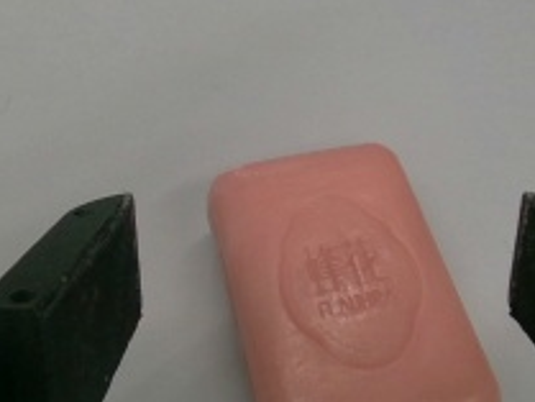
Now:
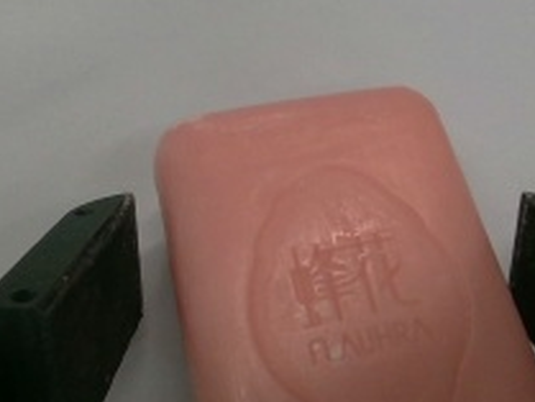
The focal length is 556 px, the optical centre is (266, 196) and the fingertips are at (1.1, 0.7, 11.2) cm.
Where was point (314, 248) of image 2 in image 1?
[320, 247]
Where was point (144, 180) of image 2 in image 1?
[196, 213]
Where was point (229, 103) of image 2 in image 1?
[253, 159]
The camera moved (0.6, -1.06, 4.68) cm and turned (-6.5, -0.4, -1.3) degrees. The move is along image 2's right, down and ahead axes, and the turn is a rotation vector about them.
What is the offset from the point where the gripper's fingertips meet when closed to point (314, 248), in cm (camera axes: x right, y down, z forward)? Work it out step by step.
Same point in image 1: (320, 247)
Lens distortion: small
Without the rotation = (320, 247) rotated by (6.5, 0.4, 1.3) degrees = (323, 185)
Parallax in y = 185 − 248 = -63 px
Pixels from centre = 185 − 196 = -11 px
Depth = (focal length × move down − pixels from centre × move ahead) / parallax = (556 × (-1.06) − (-11) × 4.68) / (-63) = (-589.36 − (-51.48)) / (-63) = -537.88 / (-63) = 8.5 cm
Right of the camera = (x − centre x) × depth / focal length = (314 − 266) × 8.5 / 556 = 0.7 cm
Down from the camera = (y − centre y) × depth / focal length = (248 − 196) × 8.5 / 556 = 0.8 cm
From the fingertips = (right, down, depth) − fingertips = (0.7, 0.8, 8.5) − (1.1, 0.7, 11.2) = (-0.4, 0.1, -2.7) cm
Is that point where the fingertips would close? maybe
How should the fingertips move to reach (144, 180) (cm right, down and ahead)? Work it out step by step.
Same point in image 1: (196, 213)
Lens distortion: small
Without the rotation = (196, 213) rotated by (6.5, 0.4, 1.3) degrees = (200, 148)
Parallax in x = 200 − 144 = 56 px
Pixels from centre = 200 − 266 = -66 px
Depth = (focal length × move right − pixels from centre × move ahead) / parallax = (556 × 0.6 − (-66) × 4.68) / 56 = (333.6 − (-308.88)) / 56 = 642.48 / 56 = 11.5 cm
Right of the camera = (x − centre x) × depth / focal length = (144 − 266) × 11.5 / 556 = -2.5 cm
Down from the camera = (y − centre y) × depth / focal length = (180 − 196) × 11.5 / 556 = -0.3 cm
From the fingertips = (right, down, depth) − fingertips = (-2.5, -0.3, 11.5) − (1.1, 0.7, 11.2) = (-3.6, -1.0, 0.3) cm
Is that point where the fingertips would close? maybe
